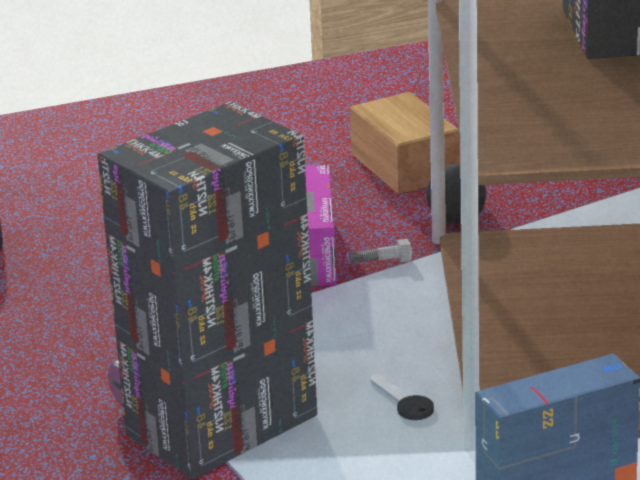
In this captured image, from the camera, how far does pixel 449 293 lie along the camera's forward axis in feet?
4.347

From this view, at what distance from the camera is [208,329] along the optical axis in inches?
44.82

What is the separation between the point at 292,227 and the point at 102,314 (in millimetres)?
224

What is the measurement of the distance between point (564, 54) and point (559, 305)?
163 mm

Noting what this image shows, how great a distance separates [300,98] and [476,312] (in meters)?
0.491

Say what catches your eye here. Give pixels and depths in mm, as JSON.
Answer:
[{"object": "box", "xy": [210, 285], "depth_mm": 1128}, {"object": "key", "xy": [405, 402], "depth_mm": 1223}]

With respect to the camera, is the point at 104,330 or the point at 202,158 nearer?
the point at 202,158

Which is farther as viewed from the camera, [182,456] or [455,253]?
[455,253]

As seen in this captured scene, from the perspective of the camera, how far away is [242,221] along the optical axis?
112.7 centimetres

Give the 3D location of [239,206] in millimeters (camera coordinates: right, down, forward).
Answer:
(-42, -17, 1122)

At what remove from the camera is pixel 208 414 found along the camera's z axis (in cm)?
116.1

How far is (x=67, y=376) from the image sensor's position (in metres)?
1.274

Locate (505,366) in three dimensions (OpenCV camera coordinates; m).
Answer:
(0.108, 0.073, 1.249)

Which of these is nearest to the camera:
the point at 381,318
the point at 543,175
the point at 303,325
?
the point at 543,175

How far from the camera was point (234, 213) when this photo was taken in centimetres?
112.1

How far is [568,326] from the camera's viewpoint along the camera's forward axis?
1.285 m

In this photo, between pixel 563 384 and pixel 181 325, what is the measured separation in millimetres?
201

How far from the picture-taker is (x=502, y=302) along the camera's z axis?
1.313 meters
